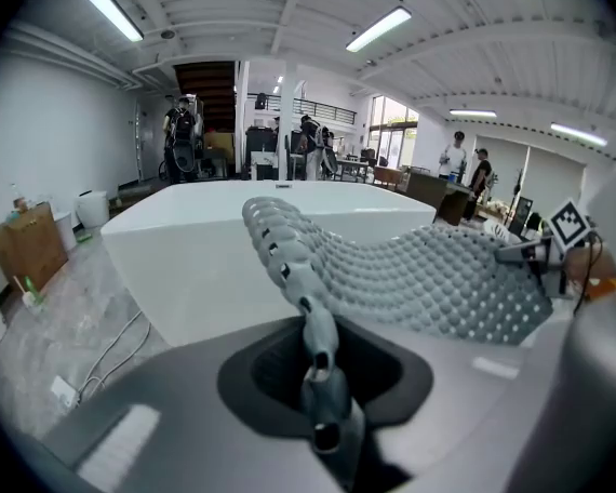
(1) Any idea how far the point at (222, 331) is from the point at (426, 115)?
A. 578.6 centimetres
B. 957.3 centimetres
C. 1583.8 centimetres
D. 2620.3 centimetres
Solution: A
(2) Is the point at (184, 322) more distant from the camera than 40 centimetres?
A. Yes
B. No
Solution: A
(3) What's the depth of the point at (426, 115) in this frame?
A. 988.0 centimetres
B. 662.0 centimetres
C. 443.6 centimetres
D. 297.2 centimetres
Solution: D
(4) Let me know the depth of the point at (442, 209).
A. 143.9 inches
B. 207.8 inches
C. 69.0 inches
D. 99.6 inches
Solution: C
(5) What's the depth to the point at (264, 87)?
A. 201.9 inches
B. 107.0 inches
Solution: A
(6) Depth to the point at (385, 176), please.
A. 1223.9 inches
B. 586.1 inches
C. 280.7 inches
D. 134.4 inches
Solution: D
